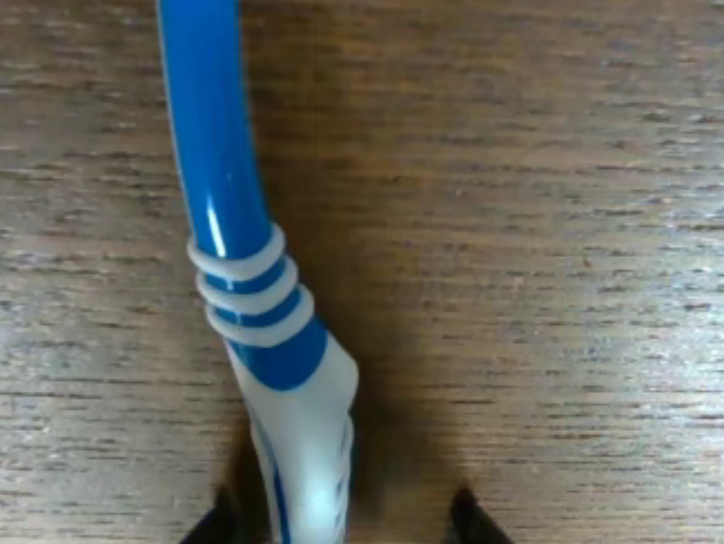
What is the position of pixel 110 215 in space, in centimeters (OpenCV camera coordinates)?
(-2.4, -0.5, 7.0)

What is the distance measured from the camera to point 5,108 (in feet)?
0.209

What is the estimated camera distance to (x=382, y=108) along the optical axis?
6.4 cm

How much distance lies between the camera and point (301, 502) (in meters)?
0.078

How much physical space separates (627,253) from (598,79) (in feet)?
0.061

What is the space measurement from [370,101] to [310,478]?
0.126ft

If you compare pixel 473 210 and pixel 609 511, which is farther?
pixel 609 511

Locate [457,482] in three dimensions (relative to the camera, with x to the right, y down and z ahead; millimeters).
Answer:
(12, 27, 91)

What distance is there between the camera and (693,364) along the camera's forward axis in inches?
3.19

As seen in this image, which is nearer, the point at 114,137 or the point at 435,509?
the point at 114,137

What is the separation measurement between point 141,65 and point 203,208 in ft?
0.043

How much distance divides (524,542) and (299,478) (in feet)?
0.133

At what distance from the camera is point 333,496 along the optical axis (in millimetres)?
79

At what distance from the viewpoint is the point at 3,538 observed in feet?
0.318

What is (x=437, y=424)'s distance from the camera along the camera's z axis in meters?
0.086

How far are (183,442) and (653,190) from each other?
0.196ft

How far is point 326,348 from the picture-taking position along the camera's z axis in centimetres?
7.1

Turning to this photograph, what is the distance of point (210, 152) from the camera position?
61 millimetres

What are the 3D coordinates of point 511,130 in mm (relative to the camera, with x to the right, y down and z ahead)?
(13, -13, 65)

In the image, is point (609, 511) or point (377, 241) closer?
point (377, 241)
